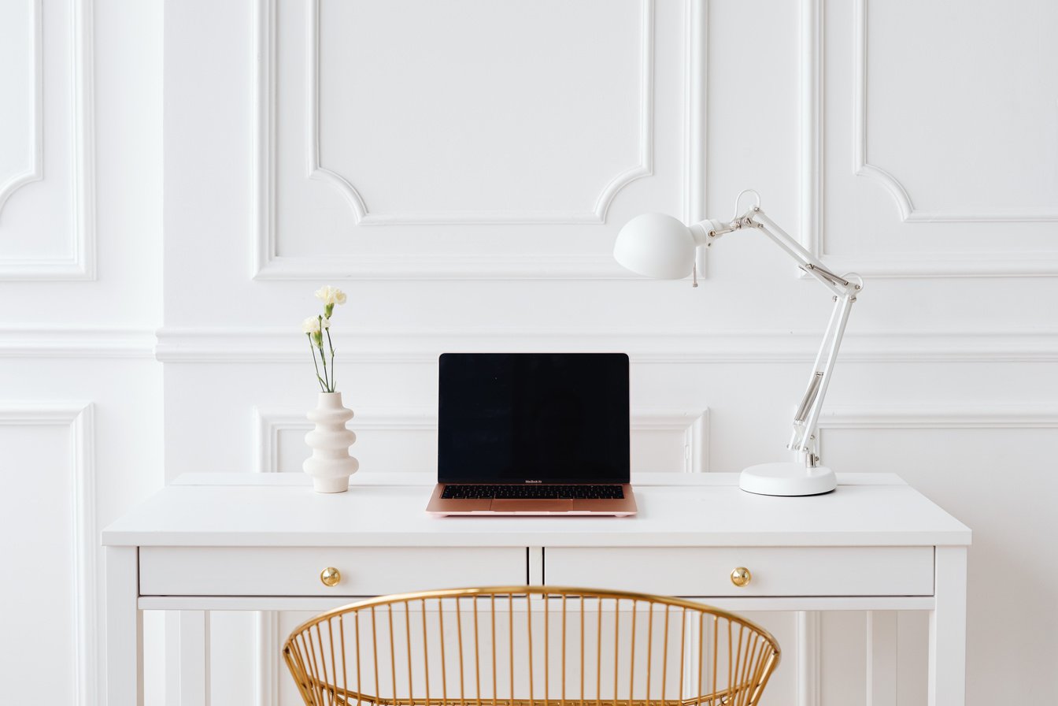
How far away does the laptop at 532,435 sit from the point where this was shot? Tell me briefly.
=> The distance from the camera to the laptop at 532,435 is 78 in.
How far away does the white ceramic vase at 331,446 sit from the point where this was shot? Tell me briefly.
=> The distance from the camera to the white ceramic vase at 331,446 is 77 in.
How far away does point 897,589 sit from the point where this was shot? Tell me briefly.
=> The distance from the camera to point 897,589 is 70 in.
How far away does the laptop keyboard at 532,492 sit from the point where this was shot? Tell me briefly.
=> The distance from the camera to the laptop keyboard at 532,492 is 77 in.
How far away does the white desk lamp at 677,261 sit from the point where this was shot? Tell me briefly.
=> The distance from the camera to the white desk lamp at 677,261 is 74 in.
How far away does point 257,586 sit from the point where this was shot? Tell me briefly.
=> The distance from the camera to point 257,586 is 70 in.
